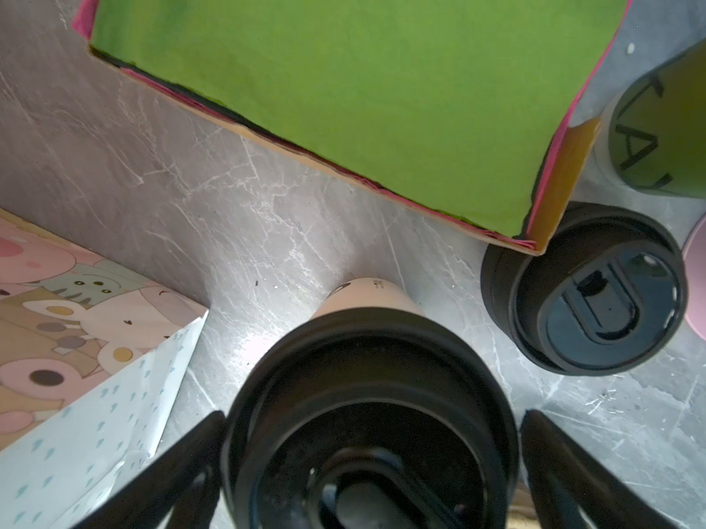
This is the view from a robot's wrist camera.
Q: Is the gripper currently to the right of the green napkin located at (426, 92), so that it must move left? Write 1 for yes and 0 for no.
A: 0
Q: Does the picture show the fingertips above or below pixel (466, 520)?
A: above
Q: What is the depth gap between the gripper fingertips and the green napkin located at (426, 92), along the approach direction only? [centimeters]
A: 9.4 cm
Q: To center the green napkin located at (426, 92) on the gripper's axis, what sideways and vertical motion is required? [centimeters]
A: 2.3 cm right, 9.0 cm up
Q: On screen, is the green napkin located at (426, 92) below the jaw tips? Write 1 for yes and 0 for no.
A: 0
